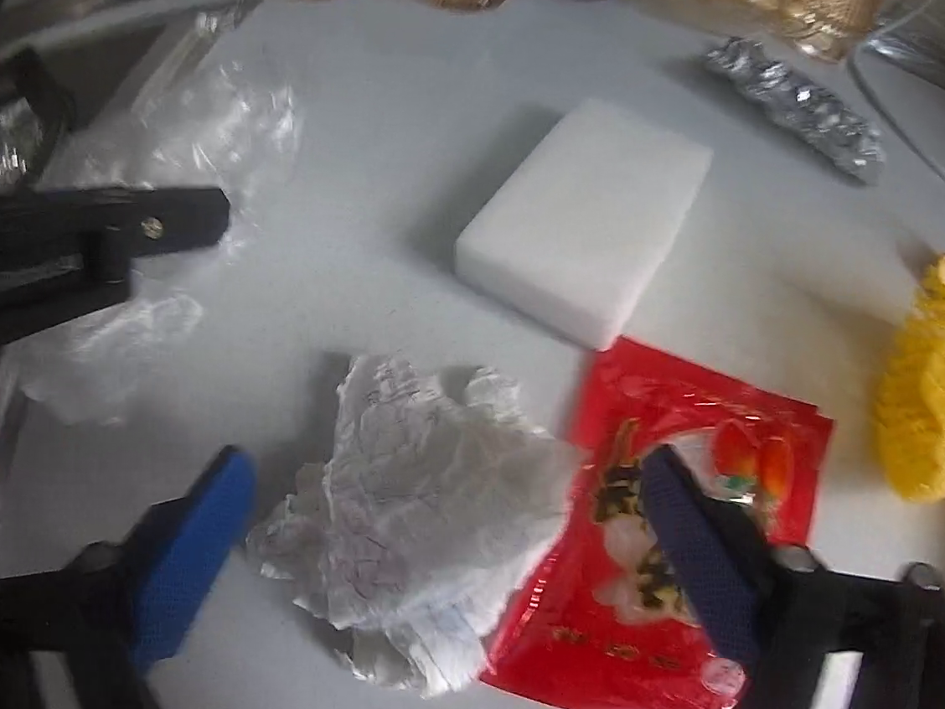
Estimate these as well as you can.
If the robot finishes with the crumpled white paper tissue and moves on to the red snack wrapper, is its sideways motion in the image to the right or left? Answer: right
If each object's y is its pixel distance from the top edge of the image, which is farther from zero, the crumpled white paper tissue or the white foam block at <590, 221>? Answer: the crumpled white paper tissue
Trimming one side off the image so that the red snack wrapper stays in, which side goes, the left or right? Answer: left
If a robot asked for the leftmost of the crumpled white paper tissue and the white foam block at <590, 221> picked the crumpled white paper tissue, did it make a mistake? Answer: no
